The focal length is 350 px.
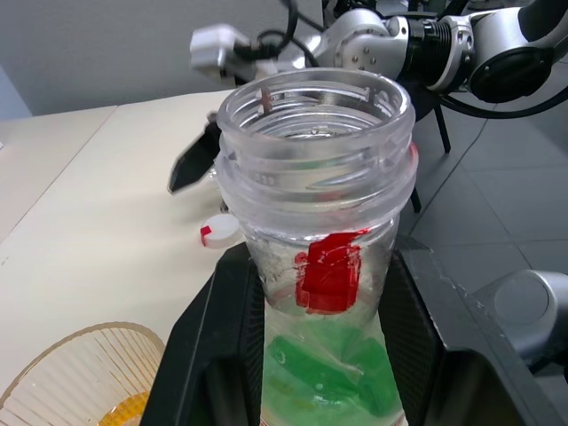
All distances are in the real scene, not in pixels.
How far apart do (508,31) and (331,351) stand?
299mm

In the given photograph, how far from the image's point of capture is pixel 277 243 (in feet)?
0.220

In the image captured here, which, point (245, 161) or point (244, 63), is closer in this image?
point (245, 161)

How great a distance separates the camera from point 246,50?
26.1 centimetres

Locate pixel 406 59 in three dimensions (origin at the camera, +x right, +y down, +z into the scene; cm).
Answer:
(10.4, -12.7, 29.1)

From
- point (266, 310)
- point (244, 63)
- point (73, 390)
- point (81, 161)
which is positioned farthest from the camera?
point (81, 161)

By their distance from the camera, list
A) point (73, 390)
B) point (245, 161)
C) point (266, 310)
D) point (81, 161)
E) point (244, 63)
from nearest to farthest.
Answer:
point (245, 161) < point (266, 310) < point (73, 390) < point (244, 63) < point (81, 161)

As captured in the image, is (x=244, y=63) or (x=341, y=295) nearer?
(x=341, y=295)

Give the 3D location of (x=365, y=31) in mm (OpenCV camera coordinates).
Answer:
(66, -146, 280)

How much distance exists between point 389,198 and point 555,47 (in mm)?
292

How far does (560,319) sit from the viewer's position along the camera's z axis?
0.960 feet

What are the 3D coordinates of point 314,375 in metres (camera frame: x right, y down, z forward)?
(0.009, 0.044, 0.095)

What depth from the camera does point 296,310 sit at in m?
0.077

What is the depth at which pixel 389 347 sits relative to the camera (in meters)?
0.079

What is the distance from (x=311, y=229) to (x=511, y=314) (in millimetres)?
351

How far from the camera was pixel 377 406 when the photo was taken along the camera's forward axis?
100 millimetres

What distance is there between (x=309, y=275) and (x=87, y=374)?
150 mm

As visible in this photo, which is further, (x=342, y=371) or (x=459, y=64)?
(x=459, y=64)

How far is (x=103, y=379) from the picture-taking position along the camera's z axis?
0.169m

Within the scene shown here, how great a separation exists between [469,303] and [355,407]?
55mm

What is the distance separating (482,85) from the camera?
28.8cm

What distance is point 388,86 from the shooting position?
0.232ft

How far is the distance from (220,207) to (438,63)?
0.782 feet
